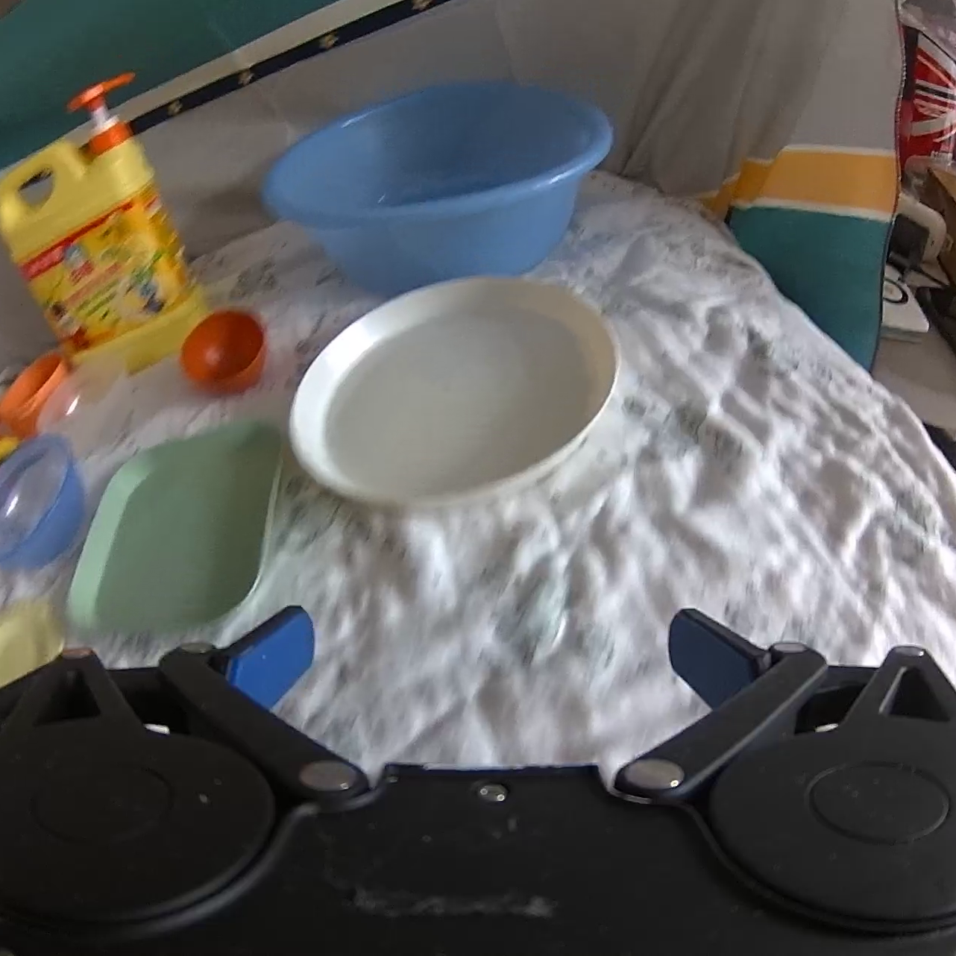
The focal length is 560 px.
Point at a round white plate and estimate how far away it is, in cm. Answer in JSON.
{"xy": [454, 390], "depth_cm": 31.9}
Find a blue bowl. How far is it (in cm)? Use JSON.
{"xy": [25, 502], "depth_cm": 31.2}
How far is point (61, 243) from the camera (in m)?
0.319
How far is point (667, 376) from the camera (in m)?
0.299
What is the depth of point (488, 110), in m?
0.435
